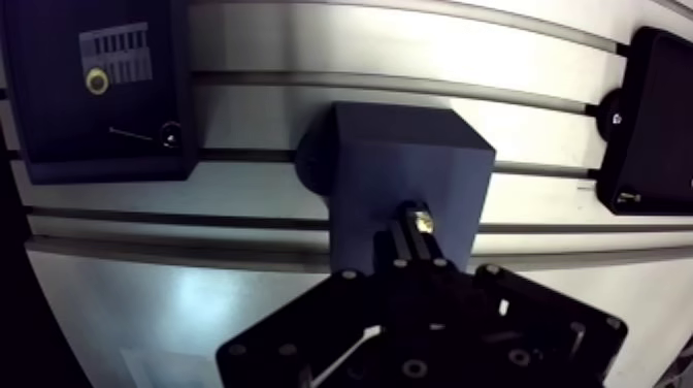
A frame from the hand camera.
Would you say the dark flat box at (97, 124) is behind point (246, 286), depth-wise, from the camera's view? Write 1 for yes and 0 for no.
0
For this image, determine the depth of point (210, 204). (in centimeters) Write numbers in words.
twenty-six centimetres
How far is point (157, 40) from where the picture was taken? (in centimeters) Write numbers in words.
twenty centimetres
